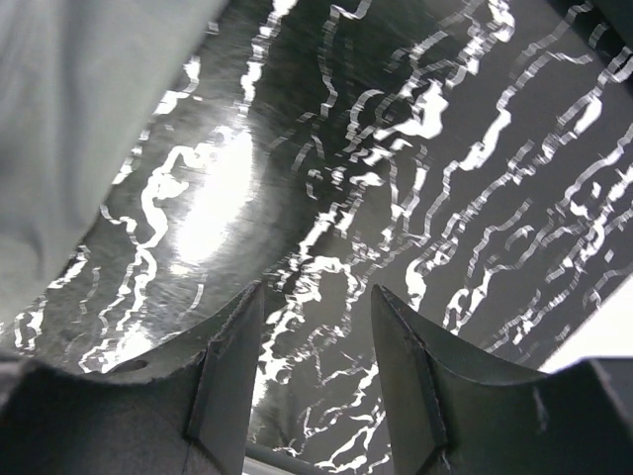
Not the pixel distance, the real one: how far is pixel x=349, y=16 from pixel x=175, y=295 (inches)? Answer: Close to 9.8 inches.
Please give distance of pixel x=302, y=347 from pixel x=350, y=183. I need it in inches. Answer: Looks like 6.2 inches.
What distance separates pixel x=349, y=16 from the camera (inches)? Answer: Looks like 10.1 inches.
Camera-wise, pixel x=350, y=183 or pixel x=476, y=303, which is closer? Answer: Pixel x=350, y=183 is nearer the lens.
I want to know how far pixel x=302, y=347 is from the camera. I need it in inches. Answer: About 14.0 inches.
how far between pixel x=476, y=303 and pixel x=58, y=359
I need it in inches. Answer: 14.8 inches
